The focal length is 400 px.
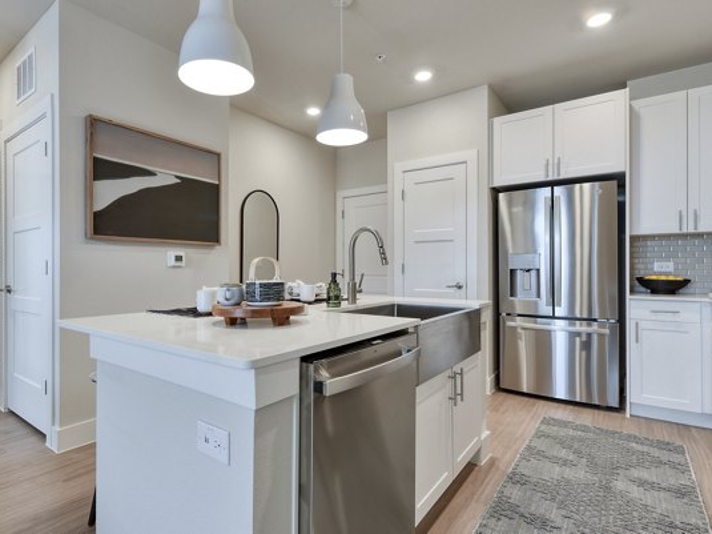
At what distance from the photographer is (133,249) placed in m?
2.79

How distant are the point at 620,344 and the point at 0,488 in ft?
13.6

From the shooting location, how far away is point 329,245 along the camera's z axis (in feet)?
17.5

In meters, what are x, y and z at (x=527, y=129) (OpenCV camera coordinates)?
(1.50, -1.20, 3.47)

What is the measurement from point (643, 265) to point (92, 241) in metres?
4.28

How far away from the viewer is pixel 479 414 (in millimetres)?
2263

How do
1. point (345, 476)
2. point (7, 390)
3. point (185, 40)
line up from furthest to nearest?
point (7, 390) > point (185, 40) > point (345, 476)

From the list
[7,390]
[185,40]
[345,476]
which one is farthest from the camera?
[7,390]

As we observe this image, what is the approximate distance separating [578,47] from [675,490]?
9.56 feet

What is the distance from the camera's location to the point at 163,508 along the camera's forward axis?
123 centimetres

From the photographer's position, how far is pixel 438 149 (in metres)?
3.86

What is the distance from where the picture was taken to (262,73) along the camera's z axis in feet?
11.1

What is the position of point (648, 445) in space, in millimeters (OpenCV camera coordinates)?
(1855, 1130, 2505)

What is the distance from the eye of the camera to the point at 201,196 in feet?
10.5

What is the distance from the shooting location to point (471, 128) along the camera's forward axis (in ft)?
12.1

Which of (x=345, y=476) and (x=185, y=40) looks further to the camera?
(x=185, y=40)

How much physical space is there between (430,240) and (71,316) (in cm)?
293

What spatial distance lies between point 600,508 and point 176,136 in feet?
11.4

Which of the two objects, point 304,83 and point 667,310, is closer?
point 667,310

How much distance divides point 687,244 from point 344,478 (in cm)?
358

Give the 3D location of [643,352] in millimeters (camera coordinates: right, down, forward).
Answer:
(2149, 637, 2957)

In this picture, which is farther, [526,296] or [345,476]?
[526,296]

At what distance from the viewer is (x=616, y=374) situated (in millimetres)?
3084
